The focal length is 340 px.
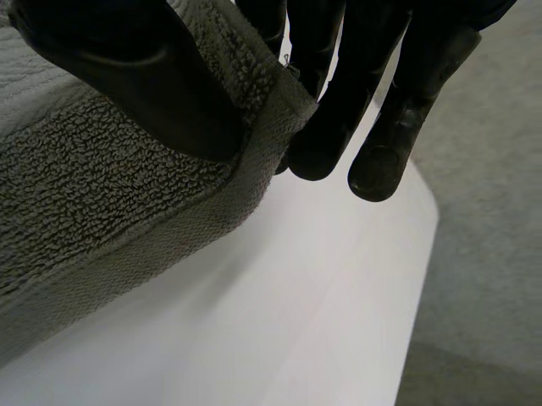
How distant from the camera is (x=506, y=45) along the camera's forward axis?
50.7 centimetres

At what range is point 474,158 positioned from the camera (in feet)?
1.934

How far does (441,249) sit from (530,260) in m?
0.147

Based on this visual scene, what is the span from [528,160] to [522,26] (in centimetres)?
20.8

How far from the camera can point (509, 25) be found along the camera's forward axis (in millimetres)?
496

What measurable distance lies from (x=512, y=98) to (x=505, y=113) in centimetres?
2.5

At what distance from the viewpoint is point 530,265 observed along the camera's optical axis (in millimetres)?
611

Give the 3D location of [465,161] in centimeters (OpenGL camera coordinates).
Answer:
(35.7, 7.1, -59.9)

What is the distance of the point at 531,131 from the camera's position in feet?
1.747

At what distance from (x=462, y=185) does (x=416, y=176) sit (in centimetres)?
9.2

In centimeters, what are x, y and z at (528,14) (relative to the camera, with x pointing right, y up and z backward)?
(37.7, 27.0, -48.1)

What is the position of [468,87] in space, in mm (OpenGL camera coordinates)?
(335, 188, -552)

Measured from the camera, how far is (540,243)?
23.19 inches

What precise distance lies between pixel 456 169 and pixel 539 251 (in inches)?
8.12

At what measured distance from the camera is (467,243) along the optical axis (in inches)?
25.78

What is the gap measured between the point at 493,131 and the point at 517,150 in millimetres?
49

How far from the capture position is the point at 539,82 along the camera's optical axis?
50.4cm

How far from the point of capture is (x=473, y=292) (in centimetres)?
68.8
